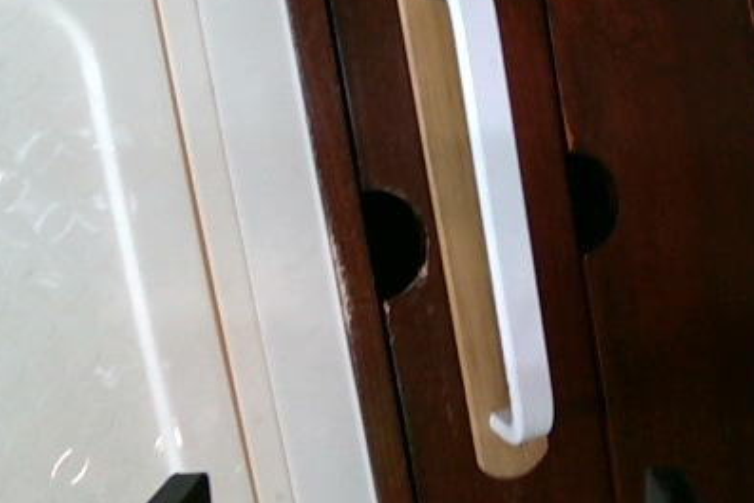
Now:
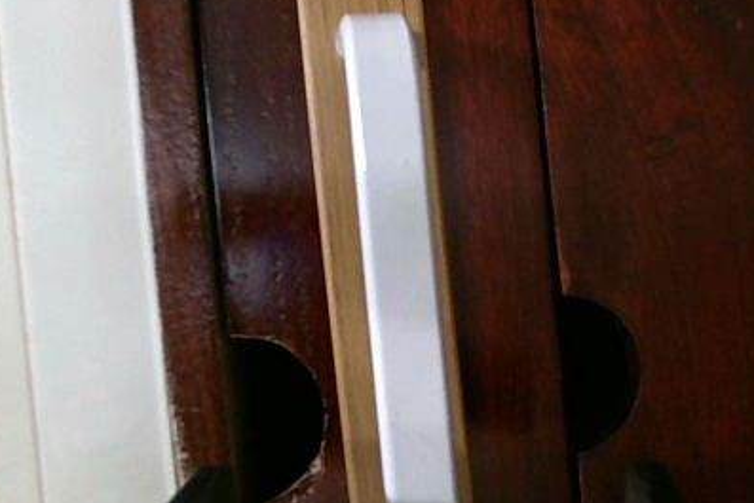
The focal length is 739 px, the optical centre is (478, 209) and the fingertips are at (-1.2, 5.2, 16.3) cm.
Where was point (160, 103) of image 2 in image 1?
[307, 32]
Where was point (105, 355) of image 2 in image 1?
[285, 206]
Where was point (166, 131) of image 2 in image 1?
[312, 52]
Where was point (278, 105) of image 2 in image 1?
[382, 30]
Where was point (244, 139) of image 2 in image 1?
[362, 55]
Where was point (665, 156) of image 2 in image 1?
[627, 57]
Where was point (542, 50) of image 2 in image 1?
out of view
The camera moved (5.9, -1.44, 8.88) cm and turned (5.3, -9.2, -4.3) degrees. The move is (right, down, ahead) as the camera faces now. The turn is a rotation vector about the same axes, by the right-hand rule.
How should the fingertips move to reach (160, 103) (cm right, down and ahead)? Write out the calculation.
In image 1: (307, 32)
Lens distortion: small
Corrected for the turn = (307, 32) rotated by (-5.3, 9.2, 4.3) degrees = (441, 99)
Disparity in x = 441 - 160 = 281 px
Pixels from centre = 441 - 478 = -37 px
Depth = (focal length * move right - pixels from centre * move ahead) / disparity = (739 * 5.9 - (-37) * 8.88) / 281 = (4360.1 - (-328.56)) / 281 = 4688.66 / 281 = 16.7 cm
Right of the camera = (x - centre x) * depth / focal length = (160 - 478) * 16.7 / 739 = -7.2 cm
Down from the camera = (y - centre y) * depth / focal length = (103 - 209) * 16.7 / 739 = -2.4 cm
From the fingertips = (right, down, depth) - fingertips = (-7.2, -2.4, 16.7) - (-1.2, 5.2, 16.3) = (-6.0, -7.6, 0.4) cm
Between the fingers? no
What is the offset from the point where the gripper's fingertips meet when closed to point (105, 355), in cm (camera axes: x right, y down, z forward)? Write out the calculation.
In image 1: (285, 206)
Lens distortion: small
Corrected for the turn = (285, 206) rotated by (-5.3, 9.2, 4.3) degrees = (405, 264)
Disparity in x = 405 - 105 = 300 px
Pixels from centre = 405 - 478 = -73 px
Depth = (focal length * move right - pixels from centre * move ahead) / disparity = (739 * 5.9 - (-73) * 8.88) / 300 = (4360.1 - (-648.24)) / 300 = 5008.34 / 300 = 16.7 cm
Right of the camera = (x - centre x) * depth / focal length = (105 - 478) * 16.7 / 739 = -8.4 cm
Down from the camera = (y - centre y) * depth / focal length = (355 - 209) * 16.7 / 739 = 3.3 cm
From the fingertips = (right, down, depth) - fingertips = (-8.4, 3.3, 16.7) - (-1.2, 5.2, 16.3) = (-7.2, -1.9, 0.4) cm
Between the fingers? no
